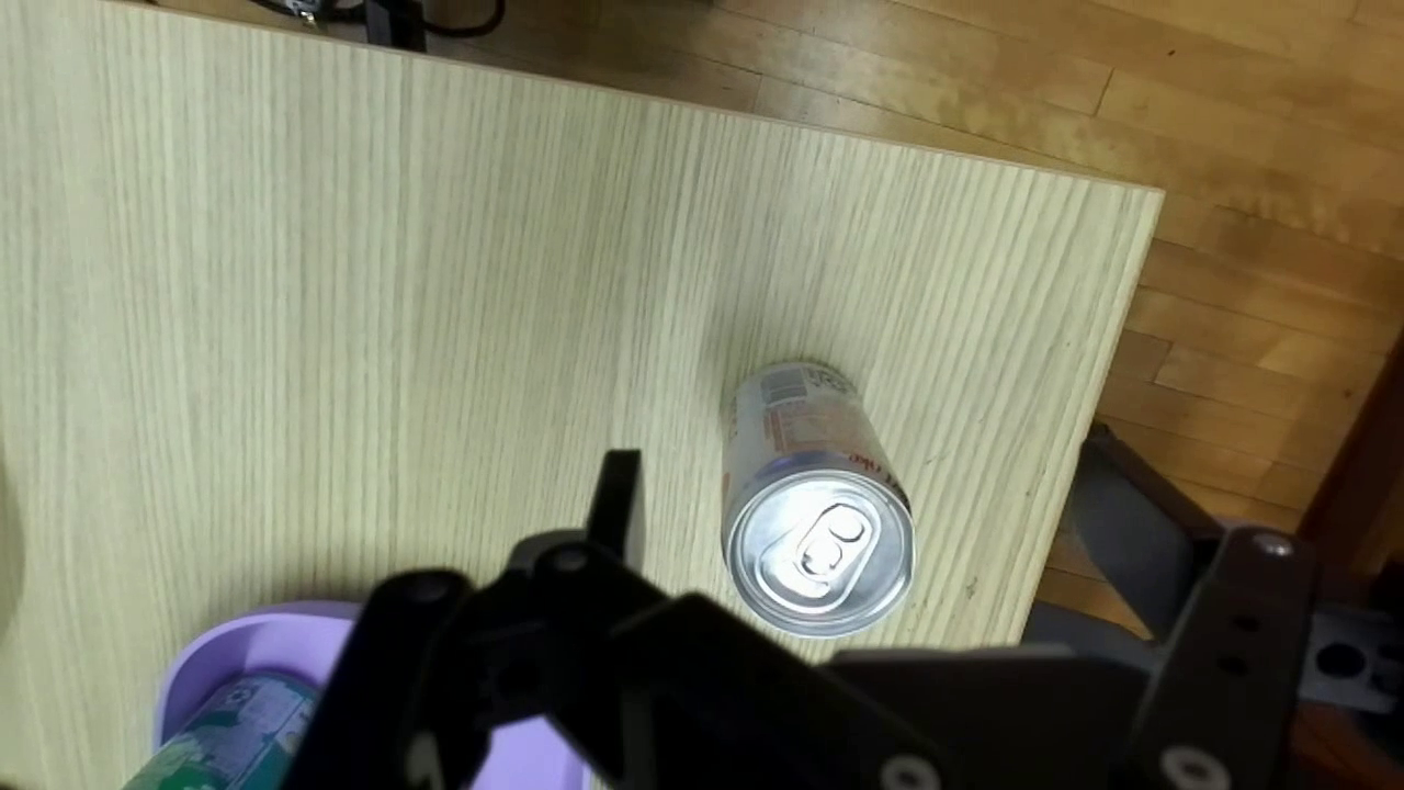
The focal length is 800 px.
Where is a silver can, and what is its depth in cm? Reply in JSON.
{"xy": [816, 508], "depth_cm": 22.8}
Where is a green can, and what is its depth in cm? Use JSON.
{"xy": [226, 753], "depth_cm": 30.8}
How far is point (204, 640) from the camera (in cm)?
33.2
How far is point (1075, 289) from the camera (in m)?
0.311
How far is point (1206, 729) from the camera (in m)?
0.073
